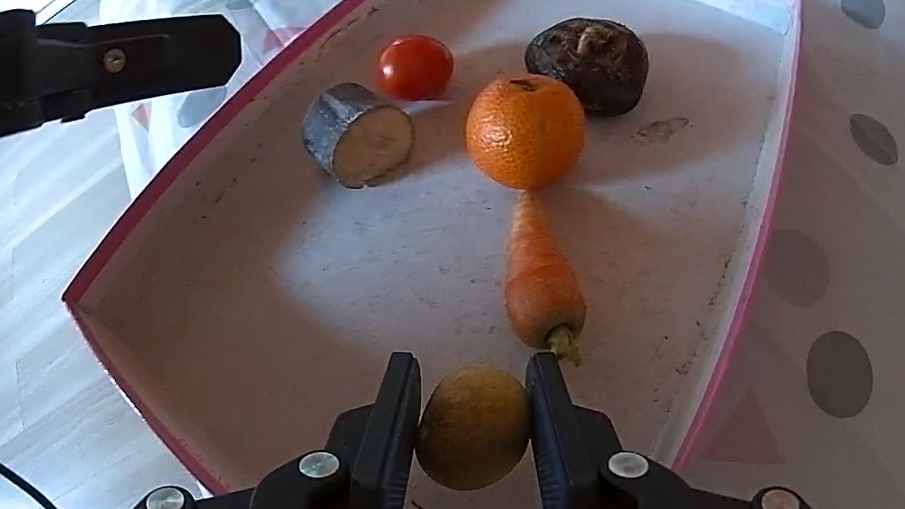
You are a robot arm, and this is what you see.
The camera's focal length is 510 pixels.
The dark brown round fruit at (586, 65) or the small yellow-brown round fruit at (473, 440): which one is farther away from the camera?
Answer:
dark brown round fruit
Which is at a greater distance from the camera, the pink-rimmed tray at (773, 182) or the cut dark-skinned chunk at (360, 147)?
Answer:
cut dark-skinned chunk
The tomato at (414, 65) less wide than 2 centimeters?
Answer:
no
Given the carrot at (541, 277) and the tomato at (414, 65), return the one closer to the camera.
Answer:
carrot
